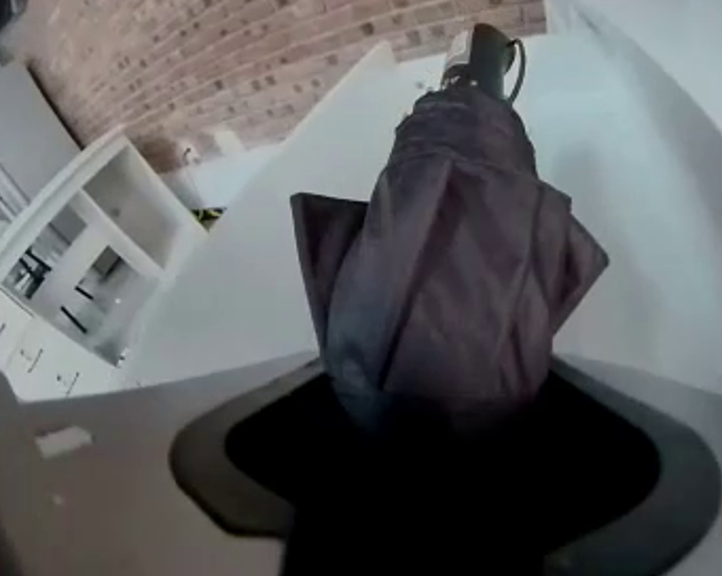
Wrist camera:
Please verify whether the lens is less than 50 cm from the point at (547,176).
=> Yes
